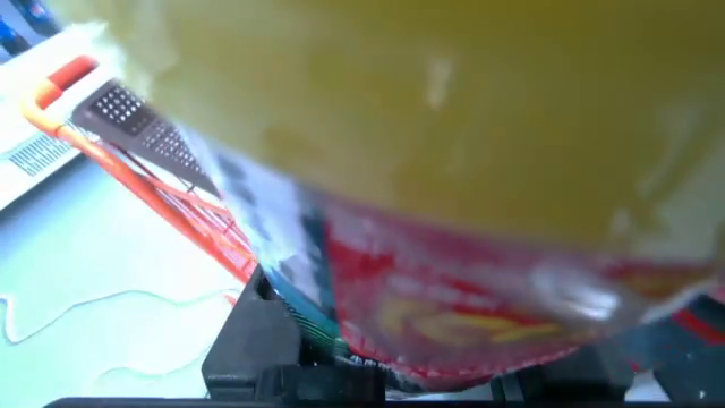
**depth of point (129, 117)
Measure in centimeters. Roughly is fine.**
Looks like 52 cm.

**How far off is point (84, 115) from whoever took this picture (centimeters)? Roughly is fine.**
Close to 50 cm.

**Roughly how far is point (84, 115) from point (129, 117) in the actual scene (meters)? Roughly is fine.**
They're about 0.05 m apart.

